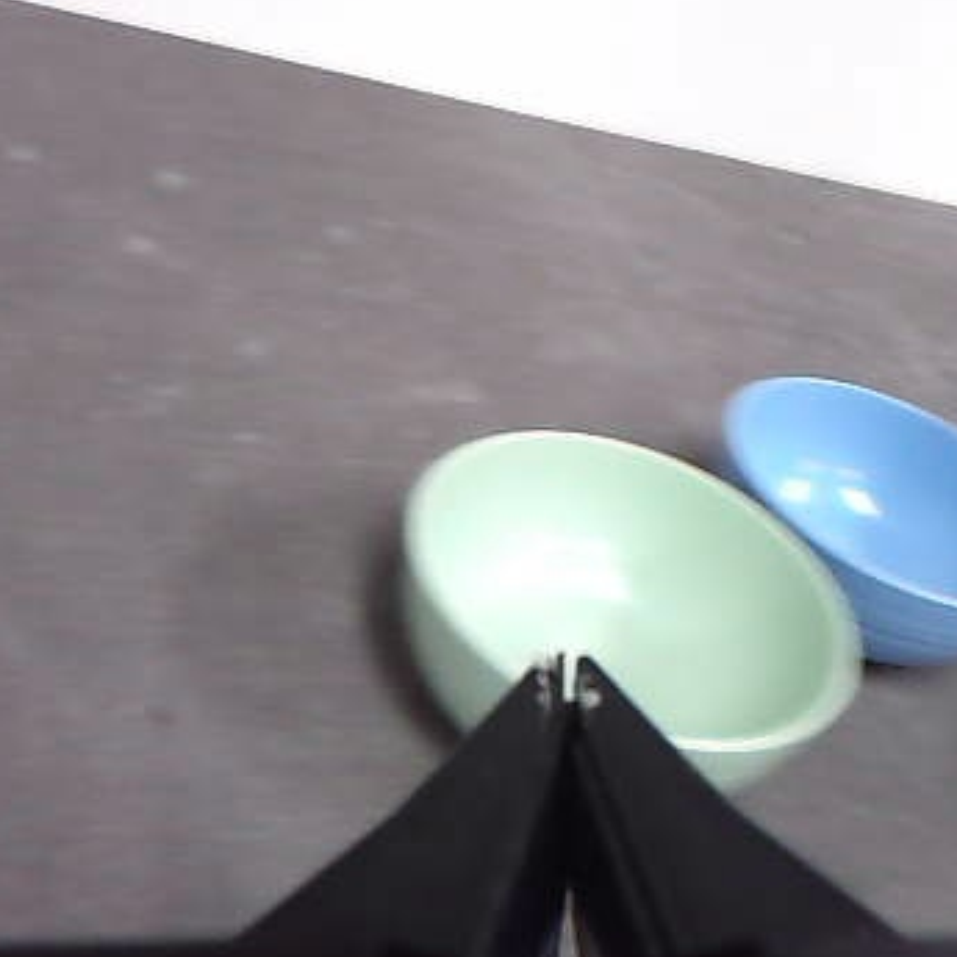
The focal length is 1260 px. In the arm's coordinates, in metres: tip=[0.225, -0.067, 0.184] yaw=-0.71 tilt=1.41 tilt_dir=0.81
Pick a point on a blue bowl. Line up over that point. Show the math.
Blue bowl: at (905, 517)
Spot straight below the gripper: below the image
Gap right in the image: about 0.201 m
Gap up in the image: about 0.342 m
Image right, in the arm's axes = (cos(yaw), sin(yaw)) = (cos(-0.71), sin(-0.71)) = (0.758, -0.652)
Image up, in the arm's axes = (-sin(yaw), cos(yaw)) = (0.652, 0.758)
Move = gap right * image right + gap up * image up = 0.201 * (0.758, -0.652) + 0.342 * (0.652, 0.758) = (0.375, 0.128) m
Goal = tip + move = (0.225, -0.067) + (0.375, 0.128) = (0.600, 0.061) m
Length of the move = sqrt(0.375^2 + 0.128^2) = 0.396 m
Already lined up (within 0.02 m)? 0.396 >= 0.02, so no
